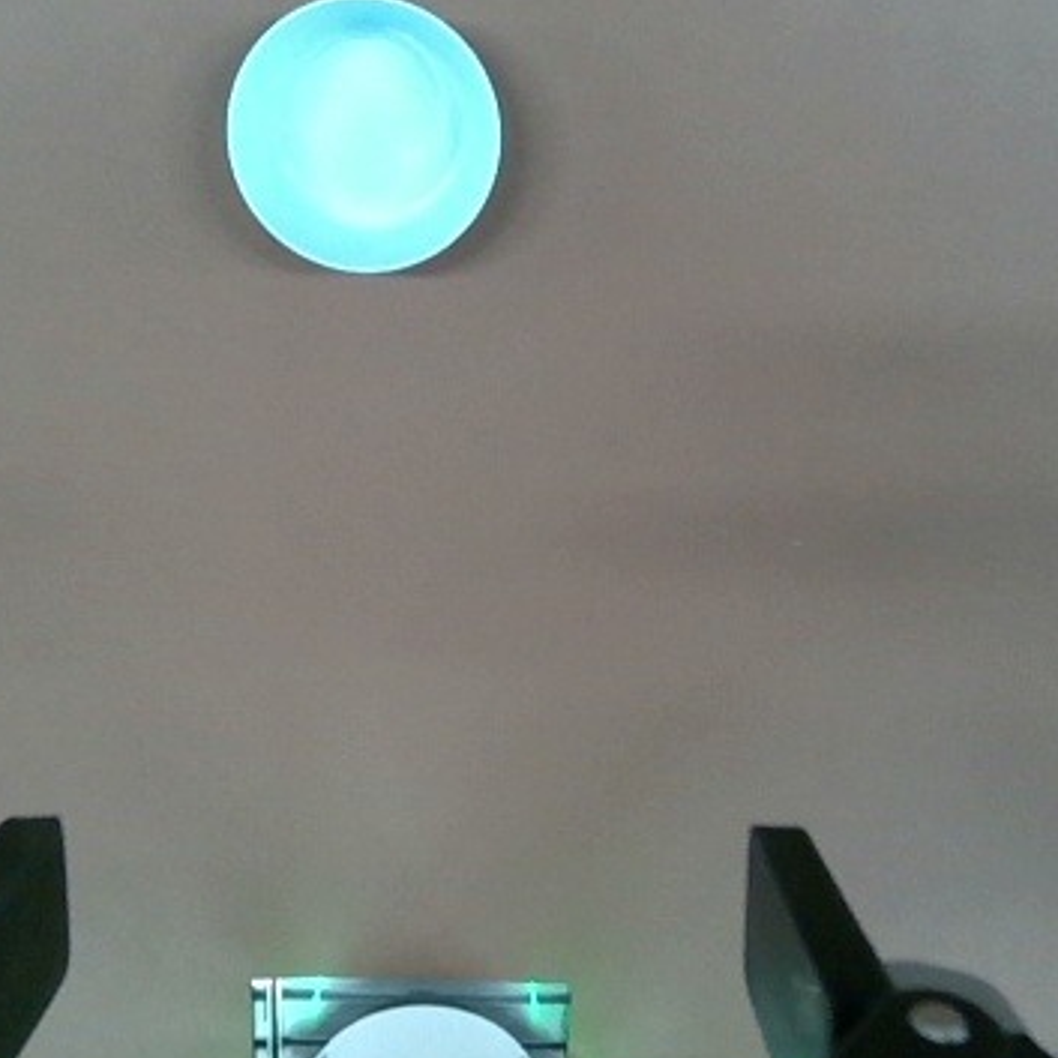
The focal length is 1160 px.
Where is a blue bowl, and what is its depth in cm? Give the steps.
Pixel: (364, 130)
Endpoints: (226, 134), (502, 134)
Span in pixels = 502 - 226 = 276 px
True span ~ 12.4 cm
Distance from the camera = focal length * true span / span in pixels = 1160 * 12.4 / 276 = 52.1 cm
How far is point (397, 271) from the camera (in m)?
0.575
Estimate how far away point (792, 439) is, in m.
0.609
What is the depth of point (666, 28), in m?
0.543
